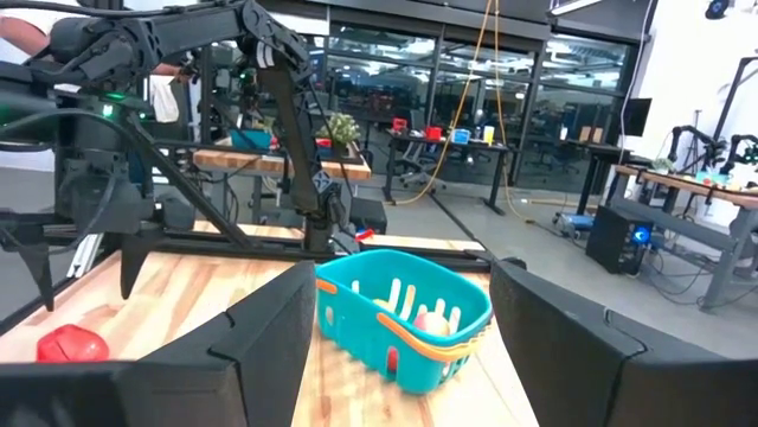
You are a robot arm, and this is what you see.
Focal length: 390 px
1. How far to the left or right of where the gripper is pointing is the basket seen at x=372, y=331? I need it in centimetres. Answer in JSON. Use signs: + is right.
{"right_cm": -2.0}
2. Tell me which way, left or right, the TCP should go for the red ball seen at x=72, y=344. Answer in JSON.
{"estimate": "left"}
3. How much farther forward along the gripper's axis is the red ball seen at x=72, y=344 than the fingertips? I need it in centimetres. Answer in JSON.
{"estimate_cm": 21.1}
4. How far up or down in the gripper frame must the TCP shift to be aligned with the red ball seen at x=72, y=344? I need it in centimetres. Answer in JSON. Count up as positive.
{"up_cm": -20.1}
